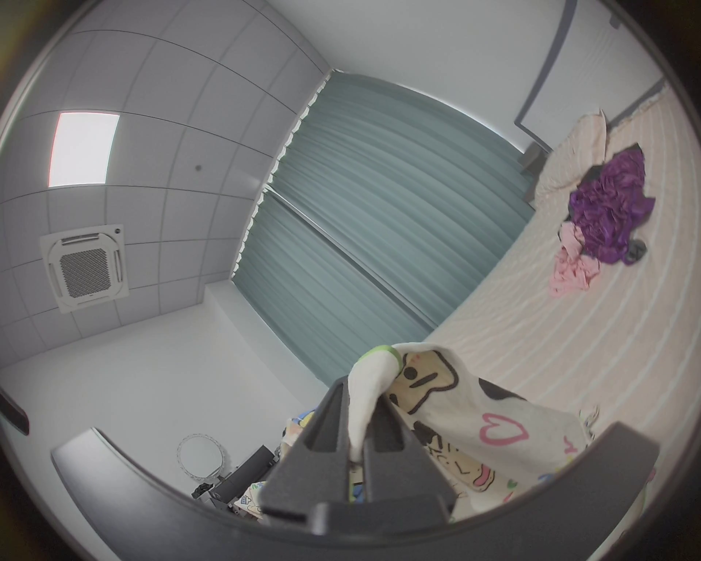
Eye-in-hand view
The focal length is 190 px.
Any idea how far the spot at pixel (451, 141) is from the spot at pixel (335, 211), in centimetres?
Roughly 129.1 centimetres in a straight line.
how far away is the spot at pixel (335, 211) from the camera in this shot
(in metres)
The camera is 1.859 metres from the spot at pixel (335, 211).
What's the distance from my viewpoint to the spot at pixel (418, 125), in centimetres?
I'd estimate 138.2 centimetres.
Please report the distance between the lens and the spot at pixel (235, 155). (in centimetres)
Estimated at 160.0 centimetres.
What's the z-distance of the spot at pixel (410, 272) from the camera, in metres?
Around 1.671 metres.
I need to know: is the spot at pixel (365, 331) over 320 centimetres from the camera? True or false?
False.
